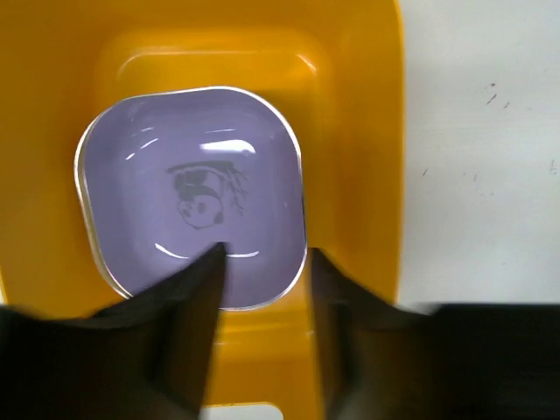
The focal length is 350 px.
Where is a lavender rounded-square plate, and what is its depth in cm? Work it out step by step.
Pixel: (184, 171)
Endpoints: (82, 208), (302, 192)
Size in pixels = sqrt((302 - 82)^2 + (208 - 192)^2) = 221 px
Real size: about 14.7 cm
Depth = focal length * real size / size in pixels = 350 * 14.7 / 221 = 23.3 cm
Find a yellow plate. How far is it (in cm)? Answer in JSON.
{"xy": [324, 59], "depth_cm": 25.9}
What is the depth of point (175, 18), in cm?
23.0
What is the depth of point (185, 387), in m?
0.086
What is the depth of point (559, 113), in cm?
29.1
